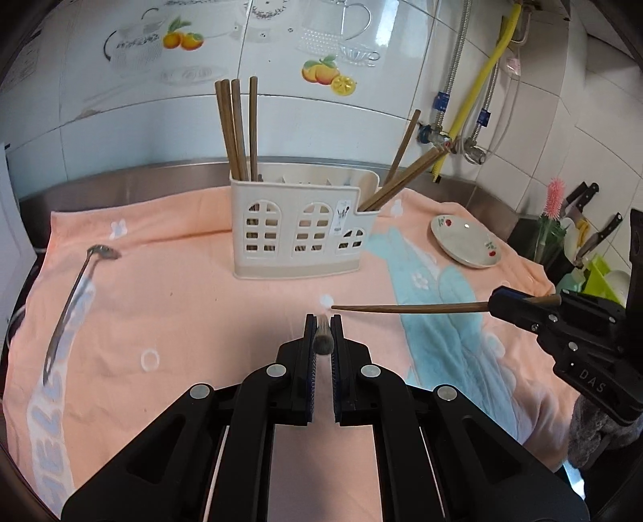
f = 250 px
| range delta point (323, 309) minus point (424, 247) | -16.5 centimeters |
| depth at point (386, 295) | 35.8 centimeters |
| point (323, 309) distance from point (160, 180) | 32.4 centimeters |
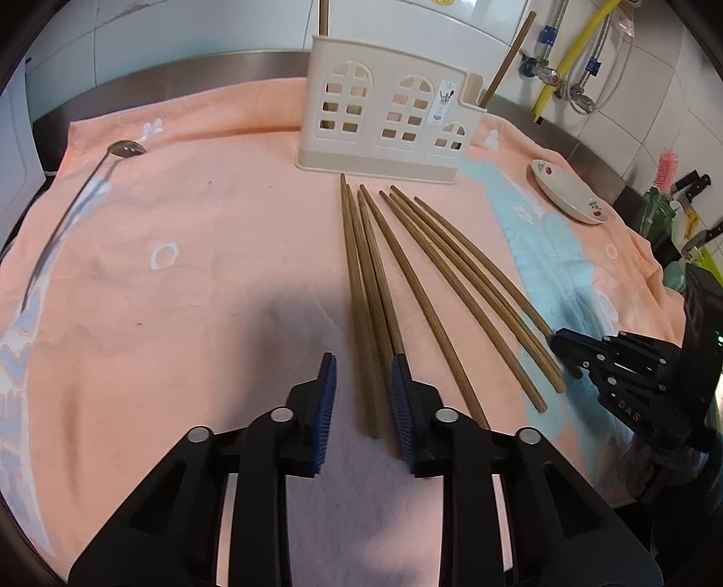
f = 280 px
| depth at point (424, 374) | 16.2 centimeters |
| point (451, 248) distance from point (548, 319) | 11.5 centimeters |
